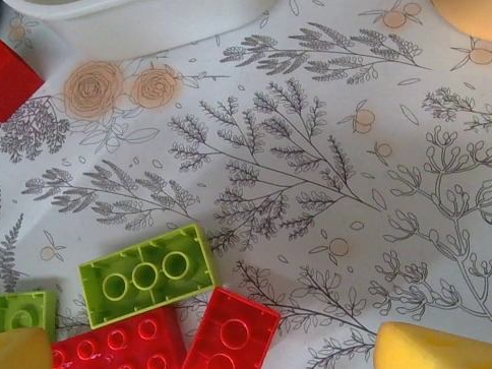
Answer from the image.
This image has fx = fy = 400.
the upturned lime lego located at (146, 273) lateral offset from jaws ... left 3.1 centimetres
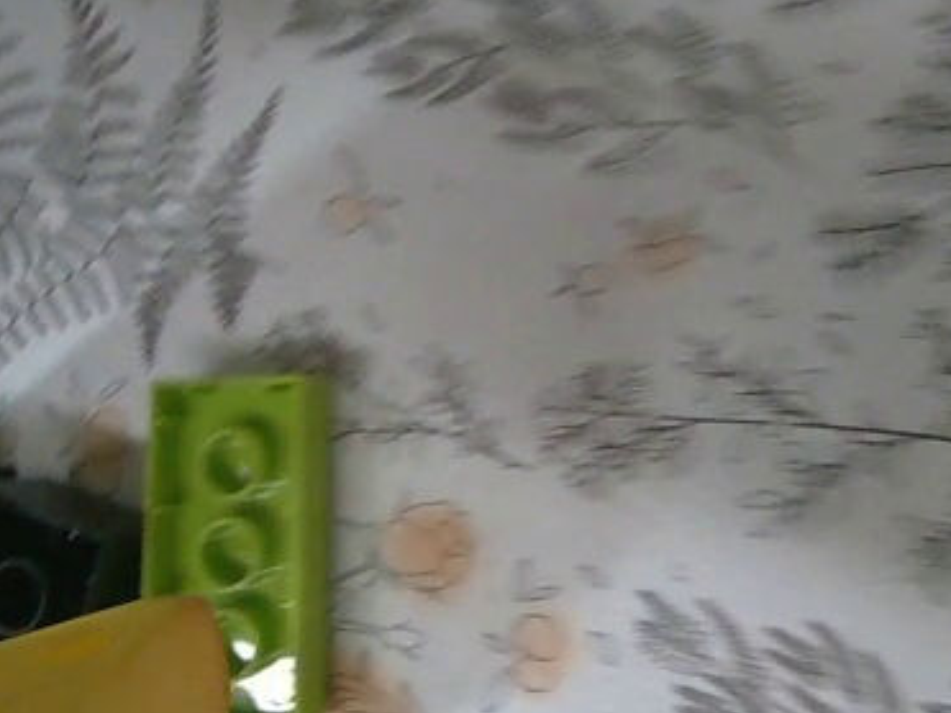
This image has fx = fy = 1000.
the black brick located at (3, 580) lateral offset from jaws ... left 10.7 centimetres
